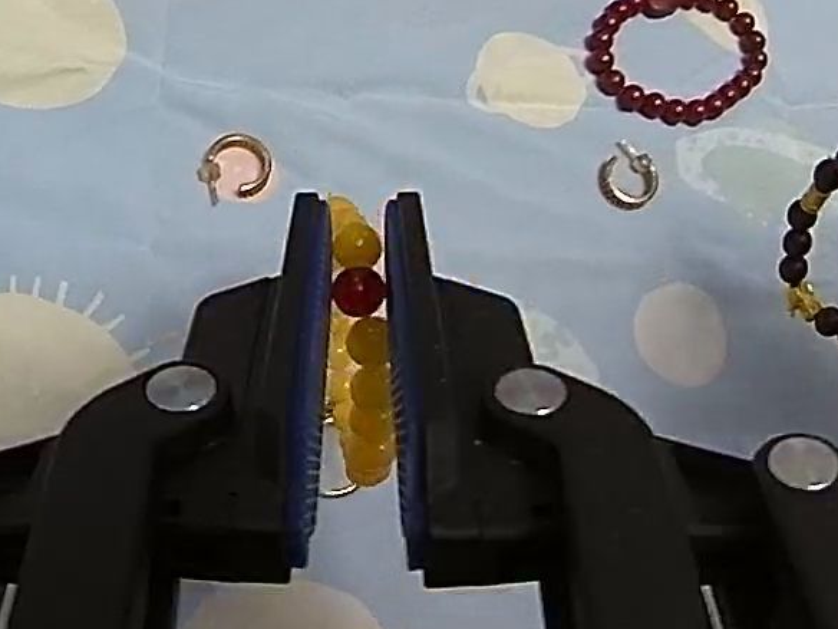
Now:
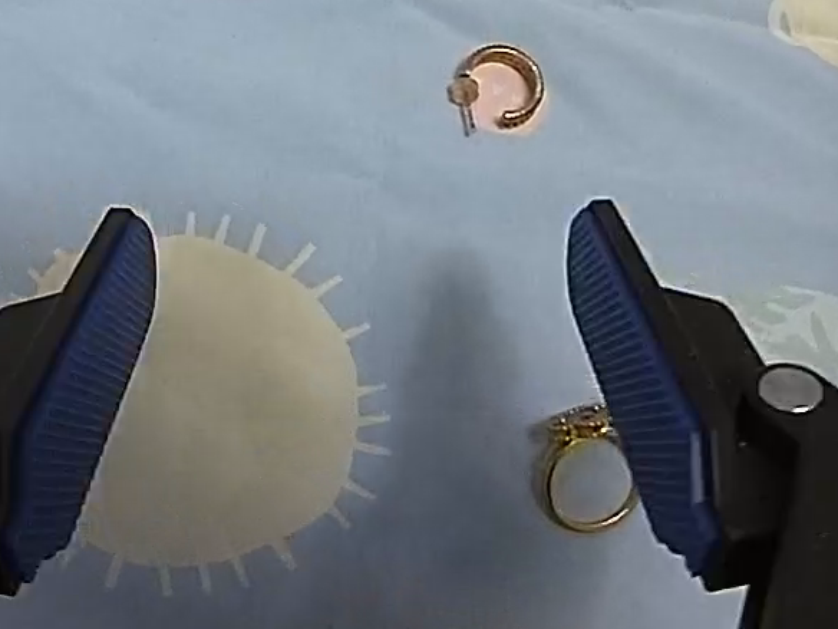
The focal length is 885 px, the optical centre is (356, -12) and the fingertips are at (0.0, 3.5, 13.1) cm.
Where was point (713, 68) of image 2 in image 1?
[420, 136]
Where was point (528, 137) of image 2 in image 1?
[262, 202]
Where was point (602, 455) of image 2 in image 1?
[340, 440]
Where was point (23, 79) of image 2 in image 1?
out of view
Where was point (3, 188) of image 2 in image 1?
out of view
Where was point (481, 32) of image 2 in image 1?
[223, 125]
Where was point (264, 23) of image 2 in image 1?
[58, 131]
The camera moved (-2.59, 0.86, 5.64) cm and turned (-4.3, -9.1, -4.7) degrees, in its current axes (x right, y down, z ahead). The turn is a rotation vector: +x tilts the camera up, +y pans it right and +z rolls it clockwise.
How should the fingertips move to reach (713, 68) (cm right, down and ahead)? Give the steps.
Match in image 1: (420, 136)
Lens distortion: too large to triangulate
Estimated depth ≈ 18.3 cm
Right of the camera ≈ 7.9 cm
Down from the camera ≈ 1.8 cm
From the fingertips = (right, down, depth) − fingertips = (7.9, 1.8, 18.3) − (0.0, 3.5, 13.1) = (7.9, -1.7, 5.2) cm
Between the fingers? no
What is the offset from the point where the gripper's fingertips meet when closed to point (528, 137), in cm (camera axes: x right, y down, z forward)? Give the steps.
Match in image 1: (262, 202)
Lens distortion: small
Corrected for the turn = (262, 202) rotated by (4.3, 9.1, 4.7) degrees = (389, 129)
Parallax in x = 389 − 528 = -139 px
Pixels from centre = 389 − 356 = 33 px
Depth = (focal length × move right − pixels from centre × move ahead) / parallax = (885 × (-2.59) − 33 × 5.64) / (-139) = (-2292.15 − 186.12) / (-139) = -2478.27 / (-139) = 17.8 cm
Right of the camera ≈ 3.6 cm
Down from the camera ≈ 3.1 cm
From the fingertips = (right, down, depth) − fingertips = (3.6, 3.1, 17.8) − (0.0, 3.5, 13.1) = (3.6, -0.4, 4.7) cm
Between the fingers? no
